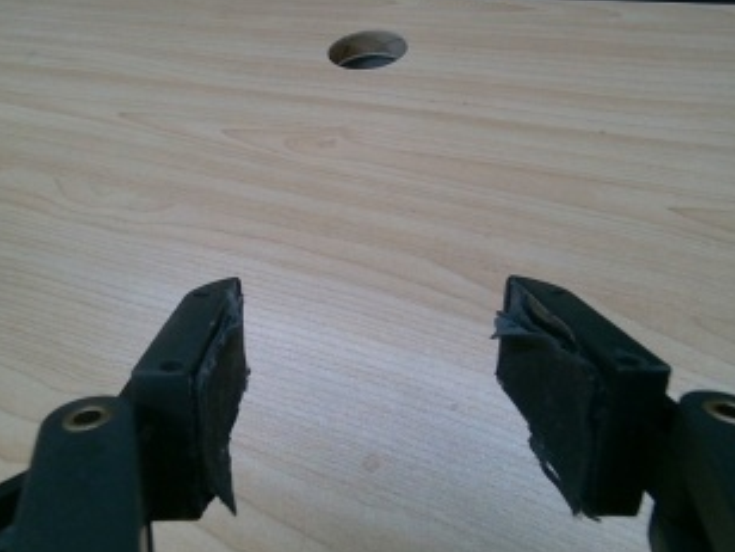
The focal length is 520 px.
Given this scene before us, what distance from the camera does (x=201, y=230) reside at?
0.228 m

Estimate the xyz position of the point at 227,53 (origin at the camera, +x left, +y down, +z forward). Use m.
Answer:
(0.091, -0.144, 0.330)

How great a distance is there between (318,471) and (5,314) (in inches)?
5.92

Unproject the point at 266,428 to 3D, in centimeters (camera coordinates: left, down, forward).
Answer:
(3.3, 5.0, 16.7)

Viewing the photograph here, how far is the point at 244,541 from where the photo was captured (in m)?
0.145

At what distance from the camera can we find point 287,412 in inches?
6.71

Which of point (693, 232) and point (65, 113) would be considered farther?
point (65, 113)

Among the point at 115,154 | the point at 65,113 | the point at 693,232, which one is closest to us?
the point at 693,232

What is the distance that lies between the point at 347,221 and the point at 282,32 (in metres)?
0.187

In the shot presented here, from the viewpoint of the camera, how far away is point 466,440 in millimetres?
161

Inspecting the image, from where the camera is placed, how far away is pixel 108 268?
21.7 cm

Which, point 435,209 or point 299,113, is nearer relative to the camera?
point 435,209

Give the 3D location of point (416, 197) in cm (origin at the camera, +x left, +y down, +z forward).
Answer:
(-2.1, -3.5, 23.1)

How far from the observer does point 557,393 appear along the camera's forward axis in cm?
8.5

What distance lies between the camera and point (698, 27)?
303mm

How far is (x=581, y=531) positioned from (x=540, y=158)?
158mm

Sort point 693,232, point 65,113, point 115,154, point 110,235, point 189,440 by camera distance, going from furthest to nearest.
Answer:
point 65,113 > point 115,154 > point 110,235 > point 693,232 > point 189,440

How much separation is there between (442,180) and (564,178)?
0.171 feet

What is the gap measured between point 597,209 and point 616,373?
16.5 cm

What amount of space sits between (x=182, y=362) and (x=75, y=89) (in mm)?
323

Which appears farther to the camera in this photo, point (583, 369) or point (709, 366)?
point (709, 366)

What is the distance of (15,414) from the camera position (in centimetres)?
17.5

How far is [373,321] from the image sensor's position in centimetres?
19.1
